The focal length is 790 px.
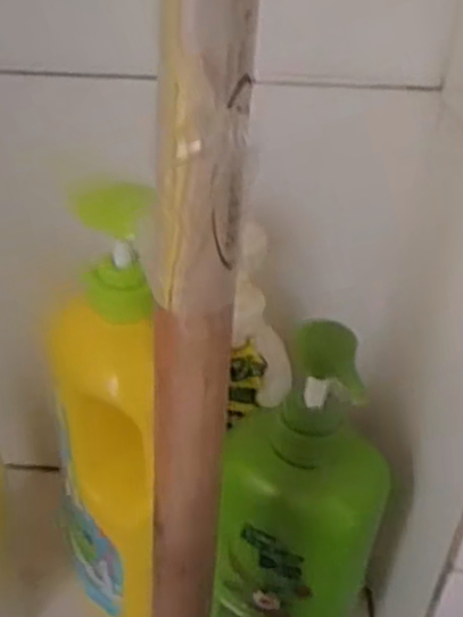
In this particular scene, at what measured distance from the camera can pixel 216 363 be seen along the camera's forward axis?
24.5 cm

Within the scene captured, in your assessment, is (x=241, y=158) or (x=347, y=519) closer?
(x=241, y=158)

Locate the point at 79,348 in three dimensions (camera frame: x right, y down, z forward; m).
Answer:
(-0.082, 0.022, 0.420)

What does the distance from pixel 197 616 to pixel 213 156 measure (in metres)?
0.194

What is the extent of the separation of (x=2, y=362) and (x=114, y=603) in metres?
0.165

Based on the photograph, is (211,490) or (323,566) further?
(323,566)

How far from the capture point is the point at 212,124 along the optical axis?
0.656ft

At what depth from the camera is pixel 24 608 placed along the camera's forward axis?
0.488 metres

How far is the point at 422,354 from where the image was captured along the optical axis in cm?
44.2

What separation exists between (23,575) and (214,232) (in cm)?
34.8

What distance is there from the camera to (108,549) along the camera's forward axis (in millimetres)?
455

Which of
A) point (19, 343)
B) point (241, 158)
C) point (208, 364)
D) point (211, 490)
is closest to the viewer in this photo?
point (241, 158)

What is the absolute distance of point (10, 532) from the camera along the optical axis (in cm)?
45.6

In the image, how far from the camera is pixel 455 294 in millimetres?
430

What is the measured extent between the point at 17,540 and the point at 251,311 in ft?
0.648

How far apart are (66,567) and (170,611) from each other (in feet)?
0.757

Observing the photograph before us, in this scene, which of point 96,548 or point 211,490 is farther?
point 96,548

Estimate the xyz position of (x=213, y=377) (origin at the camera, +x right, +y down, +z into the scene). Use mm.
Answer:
(-6, 22, 246)

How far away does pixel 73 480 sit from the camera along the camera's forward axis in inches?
17.51

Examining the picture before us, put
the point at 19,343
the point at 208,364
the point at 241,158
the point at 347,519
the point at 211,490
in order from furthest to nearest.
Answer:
the point at 19,343
the point at 347,519
the point at 211,490
the point at 208,364
the point at 241,158

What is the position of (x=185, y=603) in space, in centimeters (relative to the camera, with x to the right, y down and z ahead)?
(-1.8, 11.5, 30.2)

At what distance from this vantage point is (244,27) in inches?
7.70
